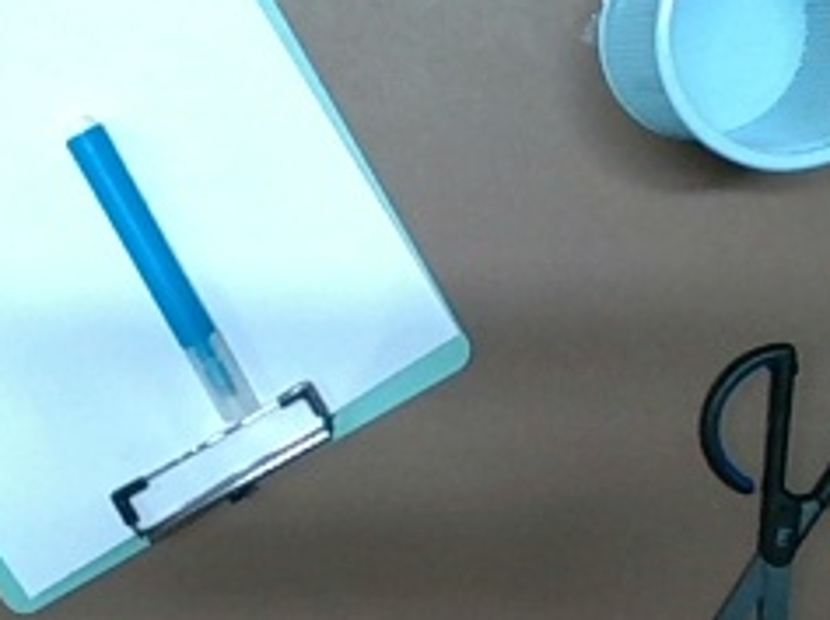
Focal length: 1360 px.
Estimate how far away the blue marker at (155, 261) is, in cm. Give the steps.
True size ≈ 12.8 cm
Opposite edges: (84, 134), (244, 418)
Size in pixels = √((244 − 84)² + (418 − 134)²) = 326 px
Distance from the camera = focal length × true size ÷ size in pixels = 1360 × 12.8 ÷ 326 = 53.4 cm
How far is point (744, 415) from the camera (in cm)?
55.9
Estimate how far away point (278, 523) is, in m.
0.567
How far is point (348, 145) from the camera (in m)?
0.533
